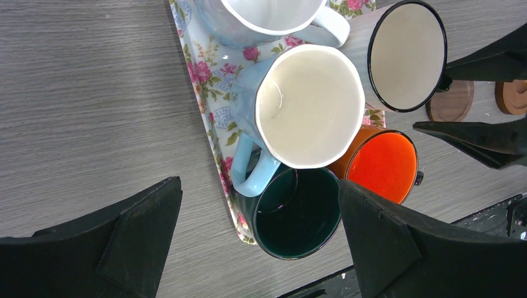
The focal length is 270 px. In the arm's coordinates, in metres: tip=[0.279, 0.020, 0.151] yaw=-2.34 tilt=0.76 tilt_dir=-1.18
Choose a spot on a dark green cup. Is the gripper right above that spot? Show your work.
Dark green cup: pixel (291, 215)
Where the gripper would land: (215, 145)
Gap right in the image: about 0.078 m
Gap up in the image: about -0.079 m
Image right, in the arm's axes = (cos(yaw), sin(yaw)) = (cos(-2.34), sin(-2.34)) = (-0.696, -0.718)
Image up, in the arm's axes = (-sin(yaw), cos(yaw)) = (0.718, -0.696)
Move = gap right * image right + gap up * image up = 0.078 * (-0.696, -0.718) + (-0.079) * (0.718, -0.696) = (-0.111, -0.001) m
New position = tip + move = (0.279, 0.020) + (-0.111, -0.001) = (0.168, 0.019) m
Length of the move = sqrt((-0.111)^2 + (-0.001)^2) = 0.111 m
Lined up (within 0.02 m)? 0.111 >= 0.02, so no
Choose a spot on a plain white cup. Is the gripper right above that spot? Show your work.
Plain white cup: pixel (251, 30)
Where the gripper would land: (215, 145)
Gap right in the image: about 0.011 m
Gap up in the image: about 0.091 m
Image right, in the arm's axes = (cos(yaw), sin(yaw)) = (cos(-2.34), sin(-2.34)) = (-0.696, -0.718)
Image up, in the arm's axes = (-sin(yaw), cos(yaw)) = (0.718, -0.696)
Move = gap right * image right + gap up * image up = 0.011 * (-0.696, -0.718) + 0.091 * (0.718, -0.696) = (0.058, -0.071) m
New position = tip + move = (0.279, 0.020) + (0.058, -0.071) = (0.337, -0.051) m
Length of the move = sqrt(0.058^2 + (-0.071)^2) = 0.092 m
Lined up (within 0.02 m)? 0.092 >= 0.02, so no
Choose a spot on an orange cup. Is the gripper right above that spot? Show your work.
Orange cup: pixel (378, 162)
Where the gripper would land: (215, 145)
Gap right in the image: about 0.167 m
Gap up in the image: about -0.021 m
Image right, in the arm's axes = (cos(yaw), sin(yaw)) = (cos(-2.34), sin(-2.34)) = (-0.696, -0.718)
Image up, in the arm's axes = (-sin(yaw), cos(yaw)) = (0.718, -0.696)
Move = gap right * image right + gap up * image up = 0.167 * (-0.696, -0.718) + (-0.021) * (0.718, -0.696) = (-0.131, -0.105) m
New position = tip + move = (0.279, 0.020) + (-0.131, -0.105) = (0.148, -0.085) m
Length of the move = sqrt((-0.131)^2 + (-0.105)^2) = 0.168 m
Lined up (within 0.02 m)? 0.168 >= 0.02, so no
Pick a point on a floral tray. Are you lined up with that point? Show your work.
Floral tray: pixel (216, 61)
Where the gripper would land: (215, 145)
Gap right in the image: about 0.005 m
Gap up in the image: about 0.081 m
Image right, in the arm's axes = (cos(yaw), sin(yaw)) = (cos(-2.34), sin(-2.34)) = (-0.696, -0.718)
Image up, in the arm's axes = (-sin(yaw), cos(yaw)) = (0.718, -0.696)
Move = gap right * image right + gap up * image up = 0.005 * (-0.696, -0.718) + 0.081 * (0.718, -0.696) = (0.055, -0.060) m
New position = tip + move = (0.279, 0.020) + (0.055, -0.060) = (0.334, -0.040) m
Length of the move = sqrt(0.055^2 + (-0.060)^2) = 0.081 m
Lined up (within 0.02 m)? 0.081 >= 0.02, so no
